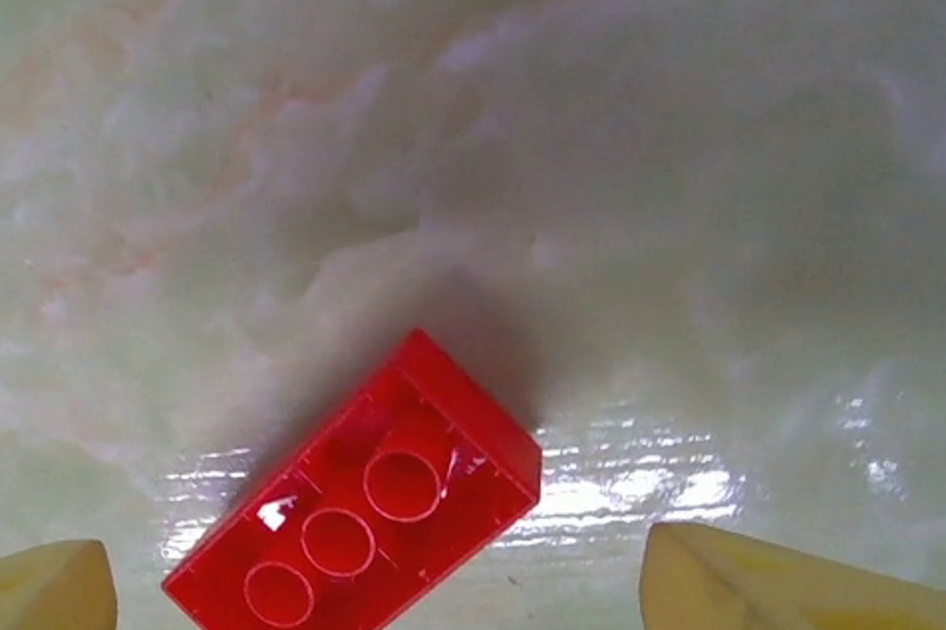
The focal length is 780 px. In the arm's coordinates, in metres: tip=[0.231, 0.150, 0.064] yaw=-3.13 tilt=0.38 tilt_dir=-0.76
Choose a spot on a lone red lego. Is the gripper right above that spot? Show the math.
Lone red lego: at (356, 513)
Going straight down, the gripper lands at: (428, 463)
Offset right in the image ≈ -0.012 m
Offset up in the image ≈ -0.010 m
Image right, in the arm's axes = (cos(yaw), sin(yaw)) = (cos(-3.13), sin(-3.13)) = (-1.000, -0.012)
Image up, in the arm's axes = (-sin(yaw), cos(yaw)) = (0.012, -1.000)
Move = offset right × image right + offset up × image up = -0.012 × (-1.000, -0.012) + (-0.010) × (0.012, -1.000) = (0.012, 0.010) m
New position = tip + move = (0.231, 0.150) + (0.012, 0.010) = (0.243, 0.160) m
Distance to move = √(0.012² + 0.010²) = 0.016 m
Lined up (within 0.02 m)? 0.016 < 0.02, so yes
